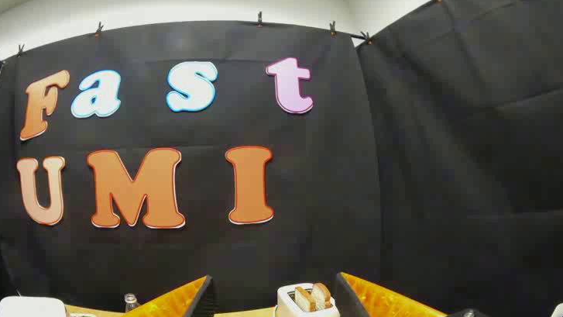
Give the depth of the spot at pixel x=368, y=194 relative to the camera.
~963 millimeters.

The spot at pixel x=421, y=110 to the spot at pixel x=218, y=140, how far?
~768 millimeters.

distance from the spot at pixel x=275, y=62 to the spot at pixel x=433, y=232?
~963 millimeters.

How far back from the lens is the spot at pixel x=421, y=110?
~825 millimeters.

Could you tell me how far apart the spot at pixel x=423, y=217 and the spot at pixel x=231, y=201 really are?
~694 millimeters.

Farther one, the spot at pixel x=275, y=62 or the spot at pixel x=231, y=201?
The spot at pixel x=275, y=62.

Estimate how far from the lens the spot at pixel x=218, y=140 is.
~853 millimeters.

